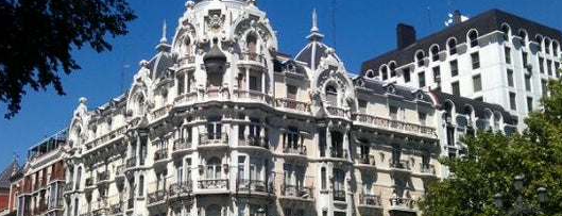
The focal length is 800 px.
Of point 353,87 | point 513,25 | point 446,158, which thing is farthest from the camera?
point 513,25

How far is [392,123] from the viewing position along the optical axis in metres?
59.8

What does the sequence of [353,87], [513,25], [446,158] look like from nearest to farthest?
[446,158], [353,87], [513,25]

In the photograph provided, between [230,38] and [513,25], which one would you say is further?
[513,25]

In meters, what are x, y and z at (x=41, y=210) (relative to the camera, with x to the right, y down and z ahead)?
(-21.93, 9.35, 73.11)

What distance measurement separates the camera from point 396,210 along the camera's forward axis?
56836mm

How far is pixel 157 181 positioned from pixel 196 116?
6.63 m

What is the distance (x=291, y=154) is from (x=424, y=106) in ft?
48.2

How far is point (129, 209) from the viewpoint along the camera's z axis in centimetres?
5755

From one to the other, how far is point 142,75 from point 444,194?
2564 cm

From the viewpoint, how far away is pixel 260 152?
5147 centimetres

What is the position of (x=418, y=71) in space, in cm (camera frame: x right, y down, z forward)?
(1357, -358, 7877)

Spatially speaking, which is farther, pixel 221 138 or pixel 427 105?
pixel 427 105

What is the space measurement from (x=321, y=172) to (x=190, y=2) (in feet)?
50.1

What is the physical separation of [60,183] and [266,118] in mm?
26748

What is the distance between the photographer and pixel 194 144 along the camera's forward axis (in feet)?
168

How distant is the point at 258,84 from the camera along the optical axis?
5333 centimetres

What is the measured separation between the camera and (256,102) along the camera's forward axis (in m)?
51.5

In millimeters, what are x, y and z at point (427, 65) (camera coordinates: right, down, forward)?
(14312, -4148, 77635)

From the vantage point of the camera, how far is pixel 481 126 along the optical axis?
6562 centimetres

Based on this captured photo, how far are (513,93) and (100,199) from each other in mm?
37106

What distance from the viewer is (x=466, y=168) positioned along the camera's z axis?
4358 centimetres

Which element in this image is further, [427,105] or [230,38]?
[427,105]
